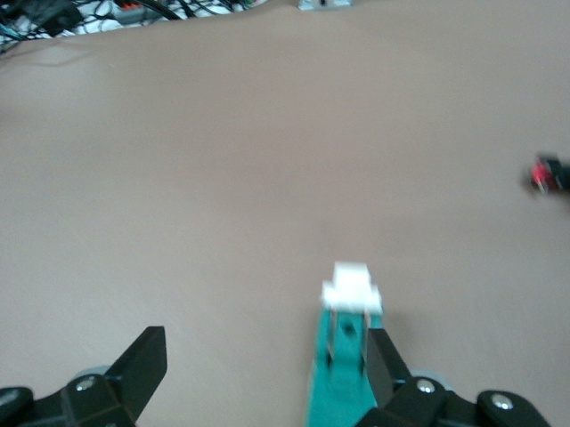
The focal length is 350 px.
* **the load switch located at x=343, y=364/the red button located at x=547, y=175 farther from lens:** The red button
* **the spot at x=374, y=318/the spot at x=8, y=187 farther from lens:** The spot at x=8, y=187
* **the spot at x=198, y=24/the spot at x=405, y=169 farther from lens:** The spot at x=198, y=24
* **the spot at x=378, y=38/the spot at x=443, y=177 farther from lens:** The spot at x=378, y=38
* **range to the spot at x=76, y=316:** 0.331 meters
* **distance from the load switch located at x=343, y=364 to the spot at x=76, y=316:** 0.263 meters
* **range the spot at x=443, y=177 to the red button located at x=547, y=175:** 0.085 meters
